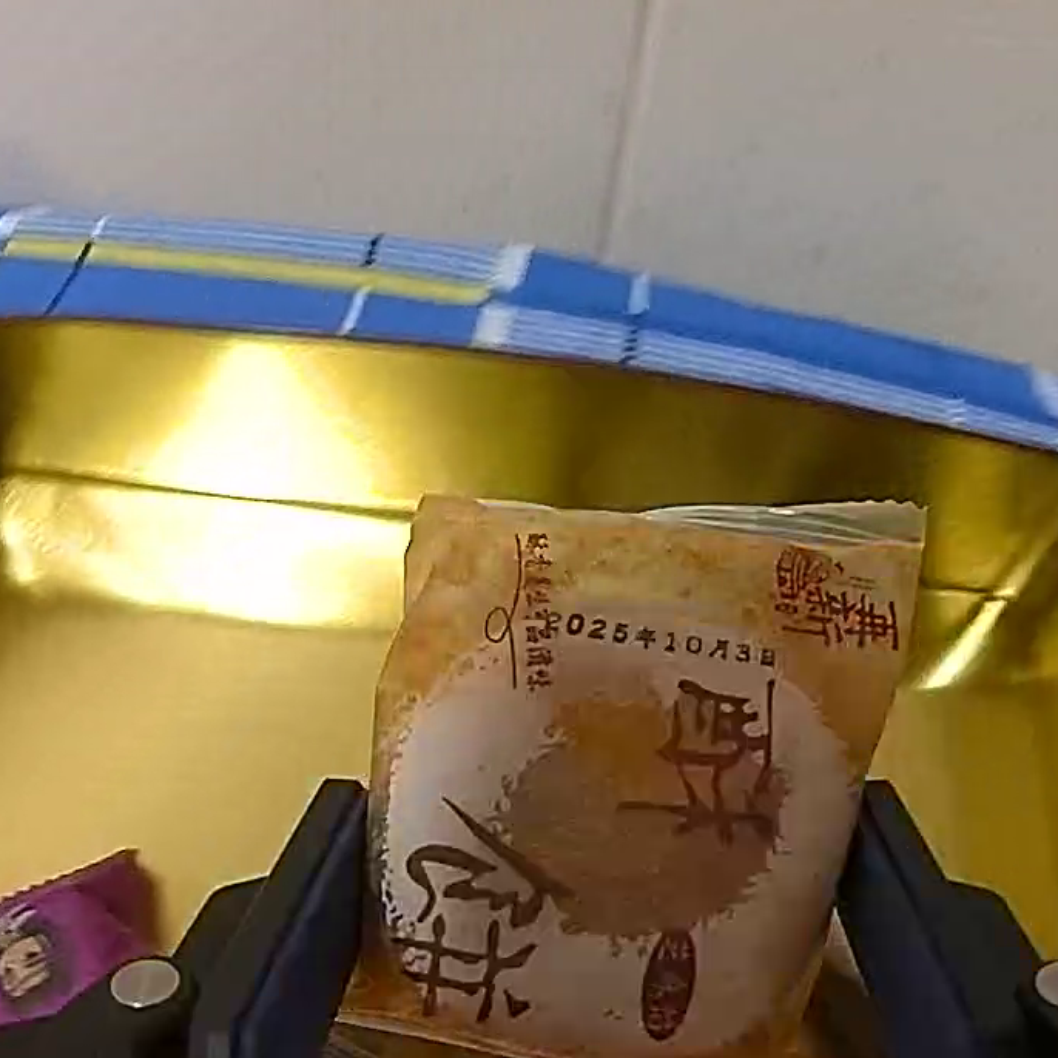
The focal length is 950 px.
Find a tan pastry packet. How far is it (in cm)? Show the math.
Position in the image: (628, 716)
Edge pixels: (377, 738), (857, 802)
Span in the image = √((857 - 377)² + (802 - 738)²) = 484 px
True span ≈ 5.1 cm
Depth = focal length × true span / span in the image = 950 × 5.1 / 484 = 10.0 cm
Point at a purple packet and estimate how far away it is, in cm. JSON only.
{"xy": [54, 938], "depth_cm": 12.0}
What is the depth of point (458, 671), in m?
0.098
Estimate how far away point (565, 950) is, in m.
0.093
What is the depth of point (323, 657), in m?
0.180
